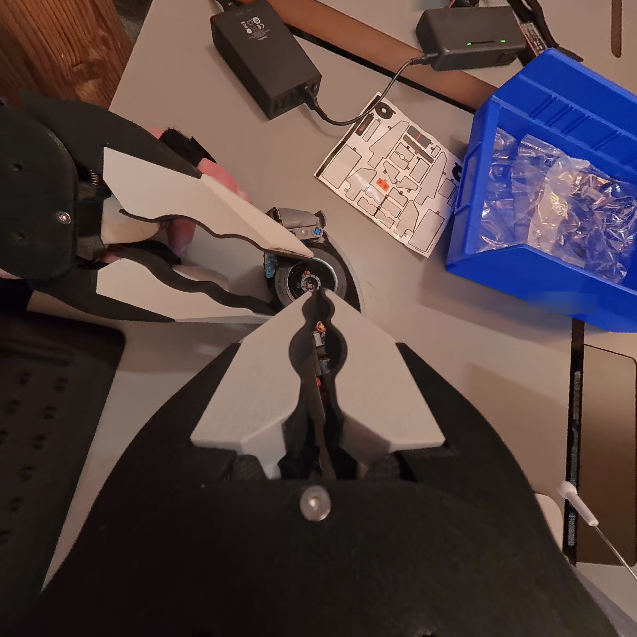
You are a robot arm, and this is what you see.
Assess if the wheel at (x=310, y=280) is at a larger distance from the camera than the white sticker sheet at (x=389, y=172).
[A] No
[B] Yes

[A] No

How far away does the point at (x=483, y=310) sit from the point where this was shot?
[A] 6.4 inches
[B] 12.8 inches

[B] 12.8 inches

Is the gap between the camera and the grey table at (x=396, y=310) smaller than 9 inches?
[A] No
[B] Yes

[A] No

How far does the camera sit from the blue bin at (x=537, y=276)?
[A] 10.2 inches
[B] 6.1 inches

[A] 10.2 inches

